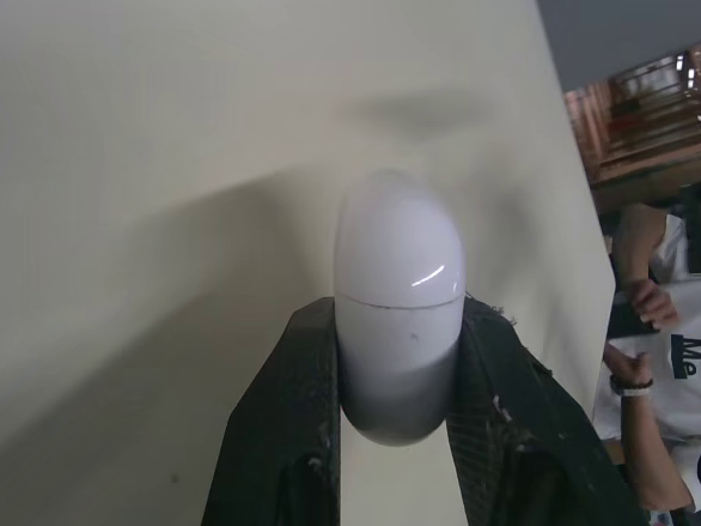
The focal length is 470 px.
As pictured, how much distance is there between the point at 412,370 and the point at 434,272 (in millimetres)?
15

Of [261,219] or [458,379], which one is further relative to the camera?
[261,219]

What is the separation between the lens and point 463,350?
0.239 ft

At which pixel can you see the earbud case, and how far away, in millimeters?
(396,307), 68 millimeters

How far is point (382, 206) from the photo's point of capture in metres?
0.071

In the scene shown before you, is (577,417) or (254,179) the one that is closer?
(577,417)

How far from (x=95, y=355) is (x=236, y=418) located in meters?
0.033

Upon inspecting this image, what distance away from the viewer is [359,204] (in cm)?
7.3

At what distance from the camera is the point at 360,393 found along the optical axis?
0.246 ft

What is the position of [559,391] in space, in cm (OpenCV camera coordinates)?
(2.9, 1.8, 6.5)

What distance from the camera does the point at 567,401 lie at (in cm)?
6.4

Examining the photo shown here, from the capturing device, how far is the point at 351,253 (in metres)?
0.070

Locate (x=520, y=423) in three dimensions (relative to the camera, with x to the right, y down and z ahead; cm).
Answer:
(2.2, 2.1, 6.1)

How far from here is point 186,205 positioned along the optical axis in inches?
3.83

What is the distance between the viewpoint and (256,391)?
64 millimetres

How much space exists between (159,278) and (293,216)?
0.138ft

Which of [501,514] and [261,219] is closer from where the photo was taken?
[501,514]
